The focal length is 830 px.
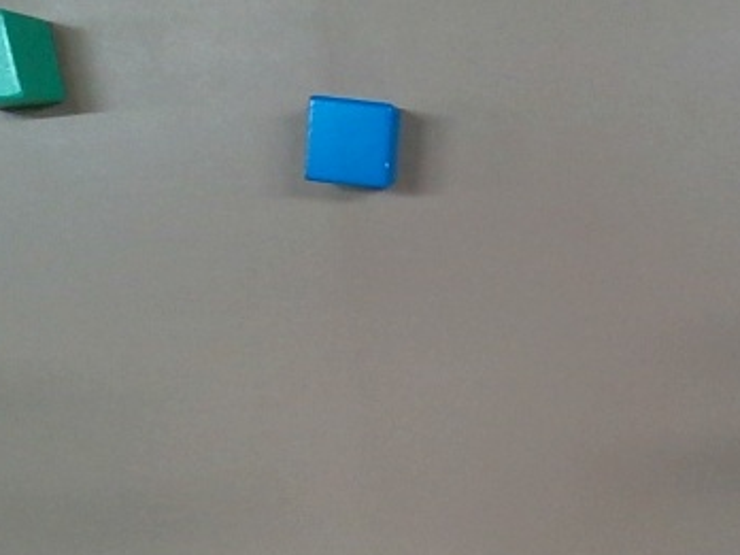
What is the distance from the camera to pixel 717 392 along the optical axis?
53.7 cm

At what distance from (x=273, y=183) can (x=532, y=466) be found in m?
0.262

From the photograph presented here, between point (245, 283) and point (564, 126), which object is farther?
point (245, 283)

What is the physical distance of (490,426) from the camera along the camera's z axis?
0.567 meters

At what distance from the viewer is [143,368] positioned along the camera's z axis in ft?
1.971

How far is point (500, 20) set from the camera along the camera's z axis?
52.8cm

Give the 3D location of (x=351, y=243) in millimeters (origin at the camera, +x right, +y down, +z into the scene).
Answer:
(-11, -22, 564)

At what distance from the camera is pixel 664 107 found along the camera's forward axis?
1.700 feet

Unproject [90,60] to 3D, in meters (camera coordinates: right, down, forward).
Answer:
(-0.176, -0.137, 0.574)

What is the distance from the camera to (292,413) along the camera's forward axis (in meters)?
0.588

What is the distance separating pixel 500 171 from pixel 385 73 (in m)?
0.095

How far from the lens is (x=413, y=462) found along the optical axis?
58.0 centimetres

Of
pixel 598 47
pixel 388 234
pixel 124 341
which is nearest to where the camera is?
pixel 598 47

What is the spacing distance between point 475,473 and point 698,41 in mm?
322

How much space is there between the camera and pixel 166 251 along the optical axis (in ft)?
1.920

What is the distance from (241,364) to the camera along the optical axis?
589mm

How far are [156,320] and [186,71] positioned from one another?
0.545ft

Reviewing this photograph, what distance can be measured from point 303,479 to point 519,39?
0.334 m

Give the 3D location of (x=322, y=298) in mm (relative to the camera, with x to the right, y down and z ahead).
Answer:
(-31, 15, 573)

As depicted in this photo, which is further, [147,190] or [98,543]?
[98,543]

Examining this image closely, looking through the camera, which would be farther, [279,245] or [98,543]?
[98,543]

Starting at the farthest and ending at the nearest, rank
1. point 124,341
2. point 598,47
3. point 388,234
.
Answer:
point 124,341
point 388,234
point 598,47

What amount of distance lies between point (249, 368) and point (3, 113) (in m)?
0.228
